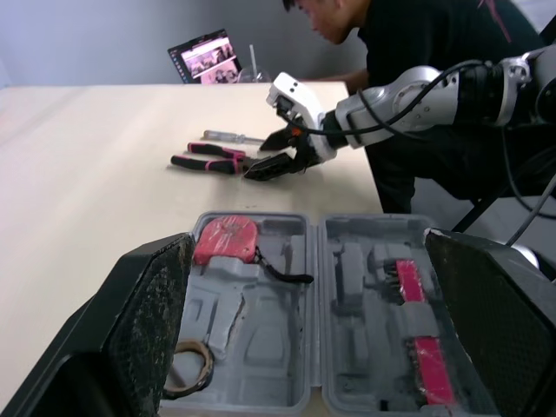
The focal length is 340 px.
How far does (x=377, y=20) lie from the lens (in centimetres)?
83.3

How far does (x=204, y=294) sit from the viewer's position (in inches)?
11.31

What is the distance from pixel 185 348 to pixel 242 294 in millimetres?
62

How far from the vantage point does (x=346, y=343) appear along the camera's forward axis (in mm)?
251

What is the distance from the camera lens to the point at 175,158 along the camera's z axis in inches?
18.37

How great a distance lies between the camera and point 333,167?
0.45 metres

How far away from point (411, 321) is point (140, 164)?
390 mm

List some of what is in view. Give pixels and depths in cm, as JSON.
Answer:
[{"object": "laptop screen", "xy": [208, 60], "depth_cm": 103.1}]

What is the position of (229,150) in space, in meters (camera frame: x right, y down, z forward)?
(-0.071, -0.080, 0.471)

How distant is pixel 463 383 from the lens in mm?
229

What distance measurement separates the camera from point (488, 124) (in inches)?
13.46

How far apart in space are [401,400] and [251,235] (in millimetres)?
183

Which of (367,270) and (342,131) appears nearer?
(367,270)

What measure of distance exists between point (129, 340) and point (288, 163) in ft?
1.22

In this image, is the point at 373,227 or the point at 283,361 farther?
the point at 373,227

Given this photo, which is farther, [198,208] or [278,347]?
[198,208]

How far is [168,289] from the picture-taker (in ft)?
0.26

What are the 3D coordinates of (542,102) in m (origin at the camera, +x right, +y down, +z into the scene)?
(0.229, -0.093, 0.301)
